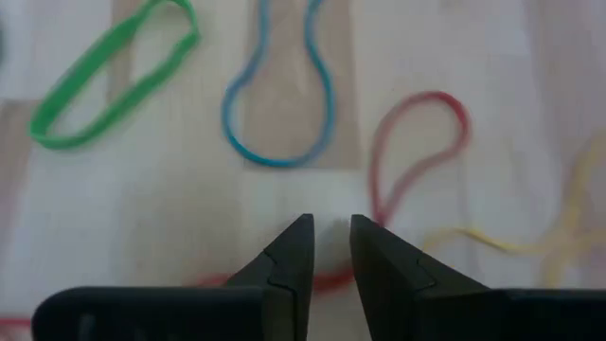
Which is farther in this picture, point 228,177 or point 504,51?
point 504,51

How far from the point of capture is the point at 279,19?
133 mm

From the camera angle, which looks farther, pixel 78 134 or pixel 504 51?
pixel 504 51

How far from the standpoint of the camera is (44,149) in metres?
0.11

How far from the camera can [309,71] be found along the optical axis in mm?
129

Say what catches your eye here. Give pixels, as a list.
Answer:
- red band (416, 155)

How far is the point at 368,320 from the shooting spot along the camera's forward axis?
0.286 feet

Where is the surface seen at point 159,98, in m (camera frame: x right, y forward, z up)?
(-0.056, 0.119, 0.029)

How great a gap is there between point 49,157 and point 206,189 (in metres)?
0.06

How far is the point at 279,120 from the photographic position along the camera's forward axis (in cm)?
12.2

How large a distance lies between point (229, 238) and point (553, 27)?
7.13 inches

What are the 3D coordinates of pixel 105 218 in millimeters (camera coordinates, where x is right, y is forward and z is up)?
(-69, 106, -16)

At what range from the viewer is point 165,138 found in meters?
0.12

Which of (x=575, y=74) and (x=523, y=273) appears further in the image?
(x=575, y=74)

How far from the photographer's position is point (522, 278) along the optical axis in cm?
11.9

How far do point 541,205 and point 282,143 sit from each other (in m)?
0.11

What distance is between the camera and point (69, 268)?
0.10 m

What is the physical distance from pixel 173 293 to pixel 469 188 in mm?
122
